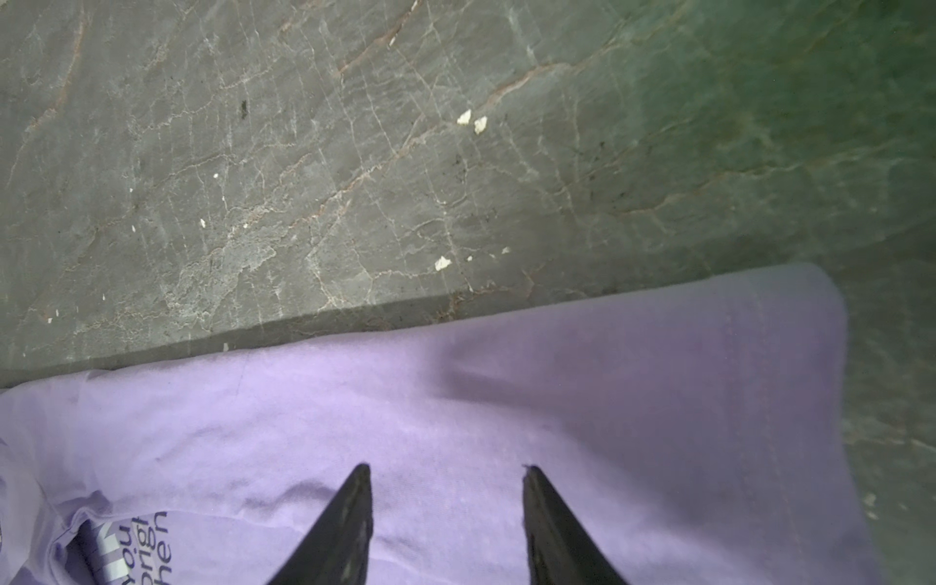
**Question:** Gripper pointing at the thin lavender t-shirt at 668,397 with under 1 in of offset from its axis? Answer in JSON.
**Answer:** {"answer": false}

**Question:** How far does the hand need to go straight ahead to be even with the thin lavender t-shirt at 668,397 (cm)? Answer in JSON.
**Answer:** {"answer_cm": 1.5}

